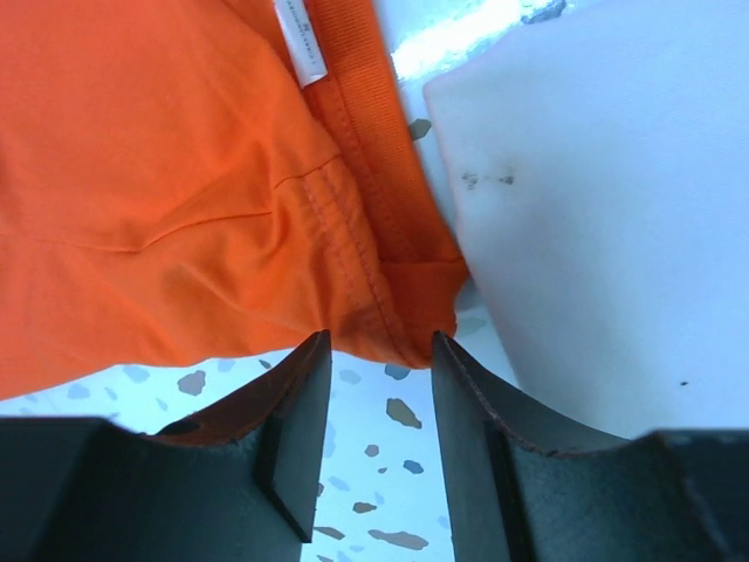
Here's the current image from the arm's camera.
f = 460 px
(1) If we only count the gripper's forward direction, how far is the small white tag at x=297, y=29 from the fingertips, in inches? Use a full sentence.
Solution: Along where the gripper points, the separation between its tips and the small white tag at x=297, y=29 is 2.6 inches.
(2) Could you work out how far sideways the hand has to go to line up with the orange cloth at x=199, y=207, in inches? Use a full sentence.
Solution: Centering the tool tip on the orange cloth at x=199, y=207 calls for a sideways translation of 2.5 inches left.
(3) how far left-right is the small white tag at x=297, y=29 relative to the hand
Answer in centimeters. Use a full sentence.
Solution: Laterally, the small white tag at x=297, y=29 lies away from the gripper tips by 2.5 centimeters left.
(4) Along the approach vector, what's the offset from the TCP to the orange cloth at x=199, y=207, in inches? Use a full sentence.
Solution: Projected onto the approach axis, the distance from the fingertips to the orange cloth at x=199, y=207 comes to 1.7 inches.
